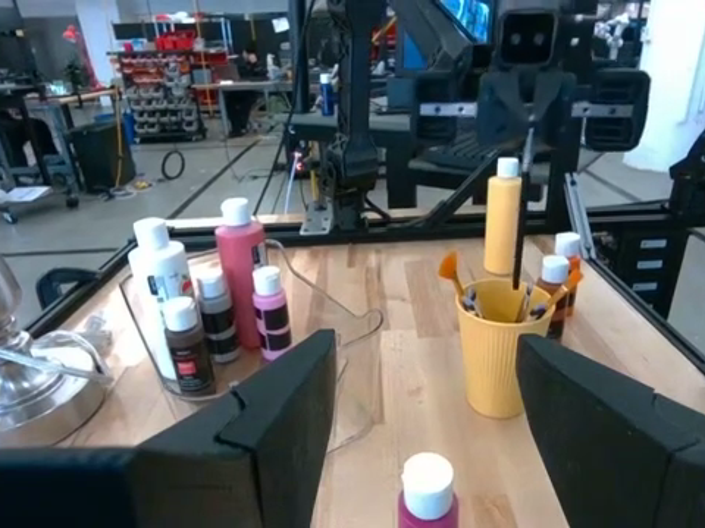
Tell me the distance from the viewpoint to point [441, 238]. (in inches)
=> About 33.0 inches
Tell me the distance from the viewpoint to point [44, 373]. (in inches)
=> About 18.5 inches
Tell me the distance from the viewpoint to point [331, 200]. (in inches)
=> About 32.8 inches
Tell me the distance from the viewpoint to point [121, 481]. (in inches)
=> About 1.4 inches
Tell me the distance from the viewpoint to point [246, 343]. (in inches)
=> About 22.0 inches
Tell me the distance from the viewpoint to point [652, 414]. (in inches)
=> About 2.5 inches
